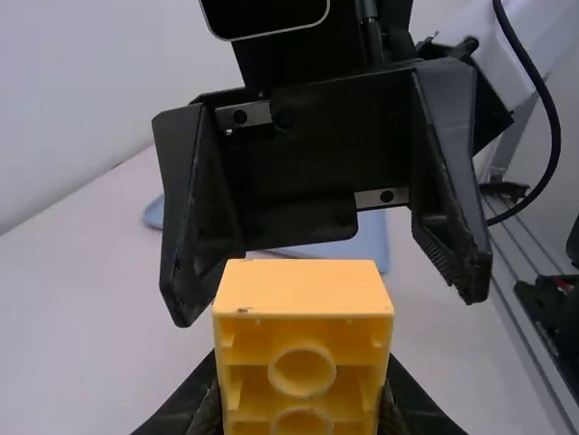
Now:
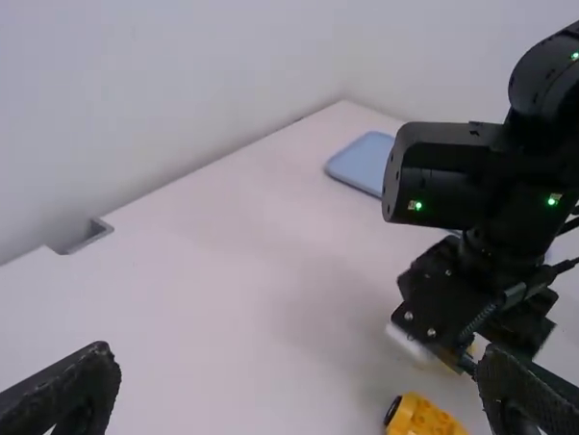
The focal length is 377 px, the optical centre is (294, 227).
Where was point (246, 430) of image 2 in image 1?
out of view
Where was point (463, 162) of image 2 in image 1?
moved
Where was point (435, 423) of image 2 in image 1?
out of view
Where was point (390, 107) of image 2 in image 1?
hidden
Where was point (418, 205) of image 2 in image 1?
moved
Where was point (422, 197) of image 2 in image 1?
moved
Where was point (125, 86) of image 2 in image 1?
out of view
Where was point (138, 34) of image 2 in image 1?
out of view
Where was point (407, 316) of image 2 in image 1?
moved
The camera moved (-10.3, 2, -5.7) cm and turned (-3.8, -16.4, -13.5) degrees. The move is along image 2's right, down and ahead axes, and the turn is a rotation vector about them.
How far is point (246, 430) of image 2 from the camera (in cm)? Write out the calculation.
Same point in image 1: out of view, so can't triangulate
Estimated depth ≈ 29.0 cm
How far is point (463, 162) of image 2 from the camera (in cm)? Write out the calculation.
Same point in image 1: it moved, so can't triangulate
Estimated depth ≈ 23.3 cm
